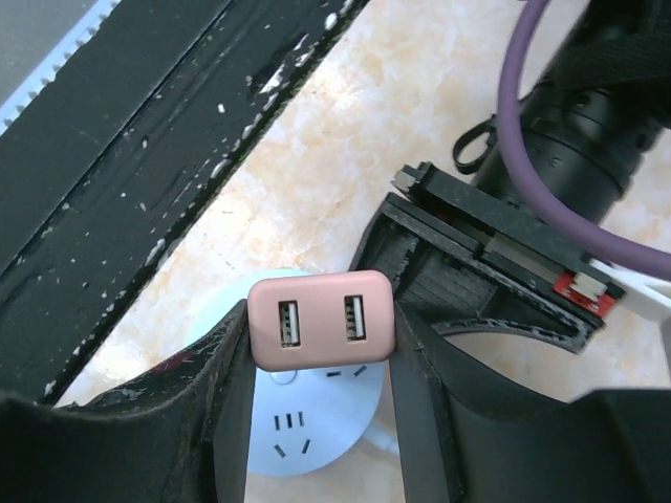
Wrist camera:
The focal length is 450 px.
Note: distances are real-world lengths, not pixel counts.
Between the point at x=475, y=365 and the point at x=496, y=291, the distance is 3.6 inches.
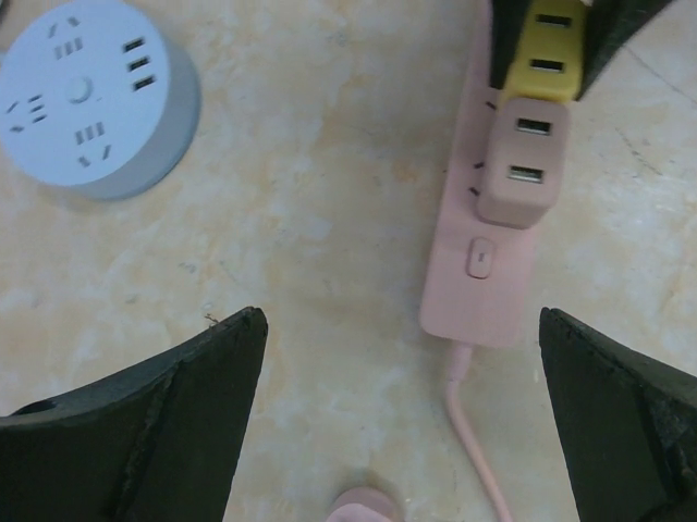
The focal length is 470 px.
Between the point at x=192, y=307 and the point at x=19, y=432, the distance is 8.5 inches.
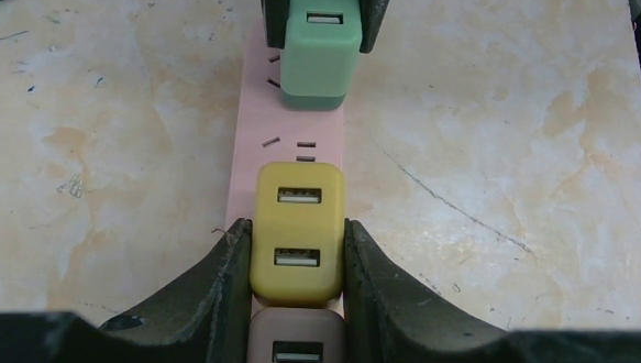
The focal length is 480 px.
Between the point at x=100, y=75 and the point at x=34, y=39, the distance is 1.8 inches.
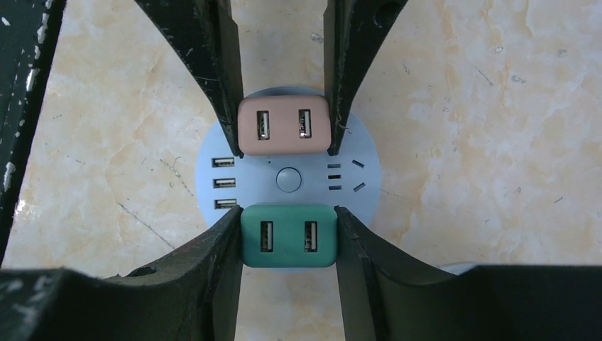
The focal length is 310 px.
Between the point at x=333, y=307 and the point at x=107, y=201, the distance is 6.5 inches.
